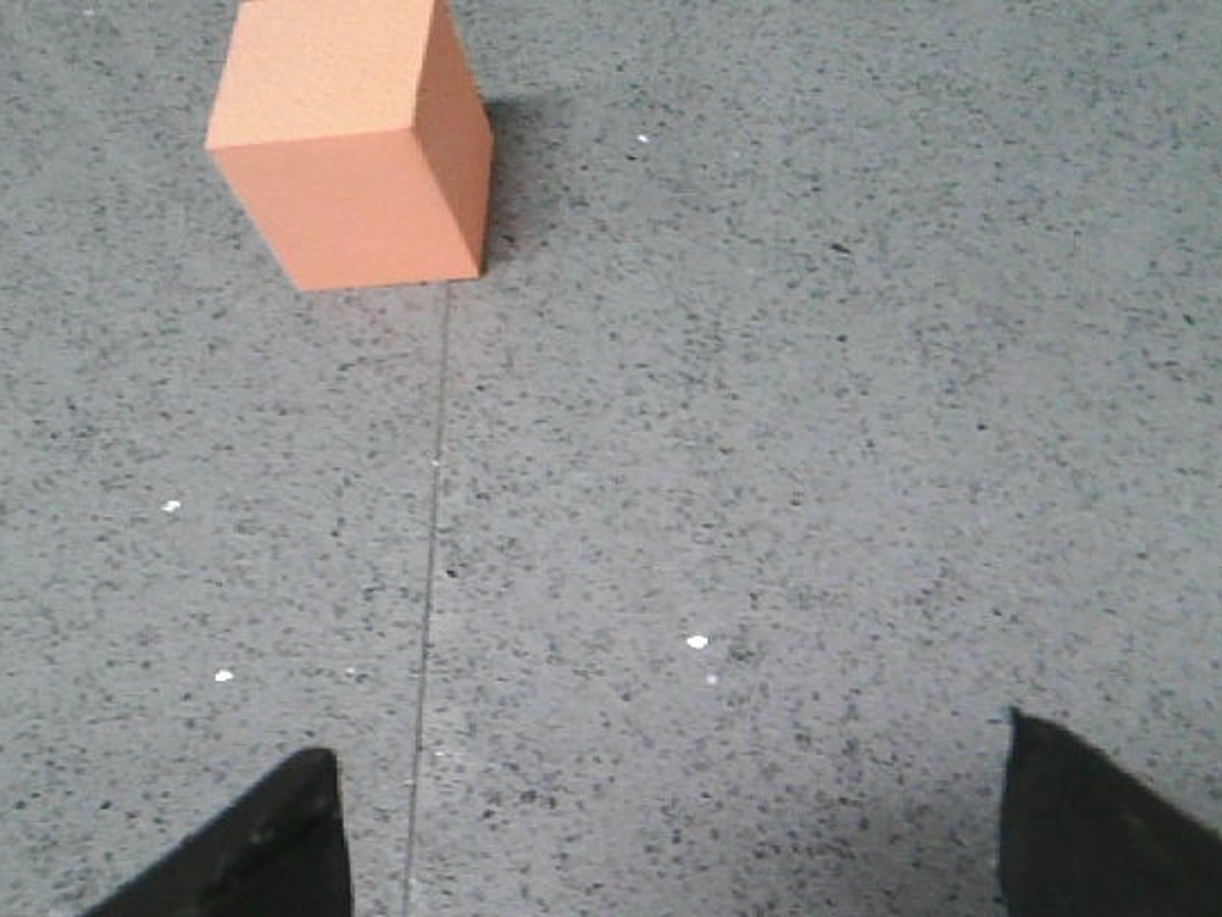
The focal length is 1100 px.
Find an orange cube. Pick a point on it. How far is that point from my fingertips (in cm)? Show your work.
Where the fingertips would meet: at (681, 817), depth ≈ 11.7 cm
Orange cube: at (349, 135), depth ≈ 30.0 cm
Forward = object depth - fingertip depth = 30.0 - 11.7 = 18.3 cm
Right of the fingertips ≈ -8.5 cm
Down from the fingertips ≈ -13.4 cm
Total distance = √(forward² + right² + down²) = √(18.3² + (-8.5)² + (-13.4)²) = 24.2 cm
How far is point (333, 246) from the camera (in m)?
0.338
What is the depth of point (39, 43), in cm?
43.4
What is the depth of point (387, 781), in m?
0.280
